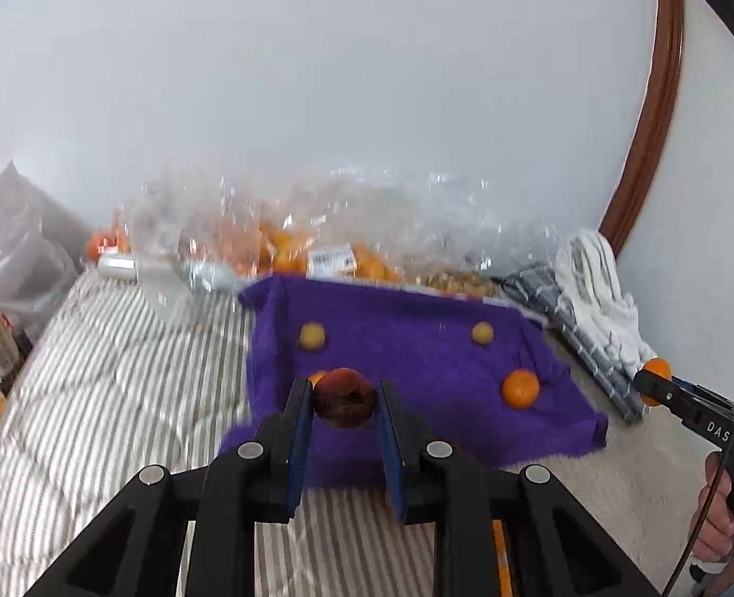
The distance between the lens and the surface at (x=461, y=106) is 42 cm.
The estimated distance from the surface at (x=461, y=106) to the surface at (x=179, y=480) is 52 cm.
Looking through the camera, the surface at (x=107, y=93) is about 27 cm away.
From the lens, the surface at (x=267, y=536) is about 16 cm away.
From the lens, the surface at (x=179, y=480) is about 6 cm away.
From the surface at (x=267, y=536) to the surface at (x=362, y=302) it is 26 cm.
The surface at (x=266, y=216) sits 39 cm from the camera.
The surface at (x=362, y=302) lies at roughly 36 cm from the camera.
